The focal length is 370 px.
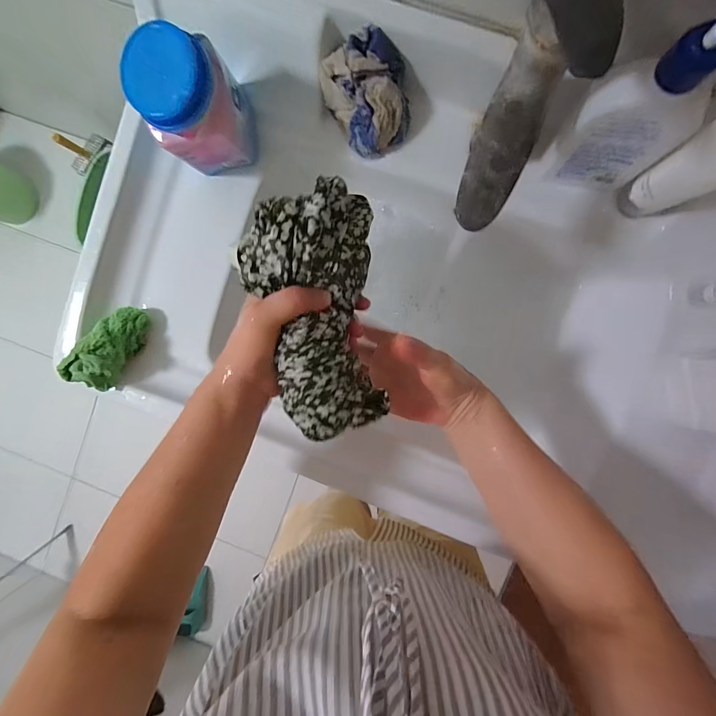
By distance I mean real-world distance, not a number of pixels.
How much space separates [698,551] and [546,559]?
223mm

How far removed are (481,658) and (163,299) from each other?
1.590ft

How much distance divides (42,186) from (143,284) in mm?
1458

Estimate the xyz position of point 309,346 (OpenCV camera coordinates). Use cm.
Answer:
(-3.7, -0.8, 27.7)

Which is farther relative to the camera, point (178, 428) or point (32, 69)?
point (32, 69)

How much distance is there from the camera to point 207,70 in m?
0.310

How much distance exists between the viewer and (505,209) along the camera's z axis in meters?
0.437

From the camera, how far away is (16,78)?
1235mm

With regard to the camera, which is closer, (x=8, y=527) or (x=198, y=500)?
(x=198, y=500)

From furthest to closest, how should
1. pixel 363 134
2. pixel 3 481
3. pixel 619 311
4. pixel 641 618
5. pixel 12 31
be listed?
pixel 3 481 > pixel 12 31 > pixel 619 311 > pixel 363 134 > pixel 641 618

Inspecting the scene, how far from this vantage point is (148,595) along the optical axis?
26.7cm

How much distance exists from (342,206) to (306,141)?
195 mm

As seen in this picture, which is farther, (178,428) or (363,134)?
(363,134)

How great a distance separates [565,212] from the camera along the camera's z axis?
0.410 meters

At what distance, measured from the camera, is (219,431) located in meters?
0.293

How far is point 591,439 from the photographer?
45.3 cm

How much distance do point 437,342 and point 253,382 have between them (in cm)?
30.9

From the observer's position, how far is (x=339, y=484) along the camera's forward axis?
1.330 ft

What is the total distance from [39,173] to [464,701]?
6.341 ft

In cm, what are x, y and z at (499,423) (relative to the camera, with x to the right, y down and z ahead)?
(13.2, 6.1, 34.1)

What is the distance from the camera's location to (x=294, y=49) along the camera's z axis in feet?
1.220

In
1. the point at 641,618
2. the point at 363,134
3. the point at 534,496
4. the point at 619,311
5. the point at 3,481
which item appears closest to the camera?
the point at 641,618

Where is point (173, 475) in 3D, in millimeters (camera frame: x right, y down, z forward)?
(-141, 90, 279)
